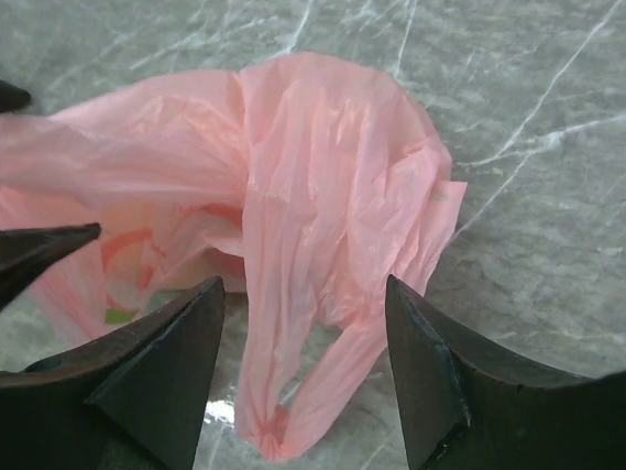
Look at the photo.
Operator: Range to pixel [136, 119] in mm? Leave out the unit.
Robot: 262
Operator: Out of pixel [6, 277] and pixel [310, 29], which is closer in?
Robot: pixel [6, 277]
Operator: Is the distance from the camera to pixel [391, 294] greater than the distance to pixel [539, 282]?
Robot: no
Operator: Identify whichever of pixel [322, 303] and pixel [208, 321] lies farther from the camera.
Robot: pixel [322, 303]
